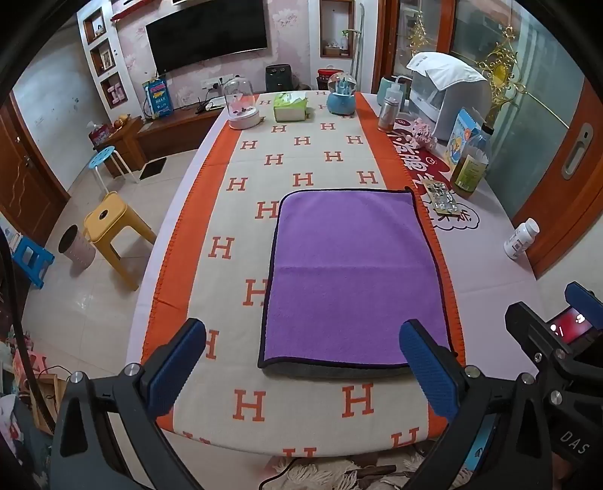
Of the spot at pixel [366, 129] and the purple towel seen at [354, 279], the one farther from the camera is the spot at pixel [366, 129].
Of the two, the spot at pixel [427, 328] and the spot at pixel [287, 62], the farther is the spot at pixel [287, 62].
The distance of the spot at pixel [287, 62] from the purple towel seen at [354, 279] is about 215.6 centimeters.
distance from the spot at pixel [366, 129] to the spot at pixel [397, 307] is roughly 56.1 centimeters
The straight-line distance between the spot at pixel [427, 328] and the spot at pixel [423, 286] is 7.3 centimeters.
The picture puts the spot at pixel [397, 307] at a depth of 33.2 centimeters.
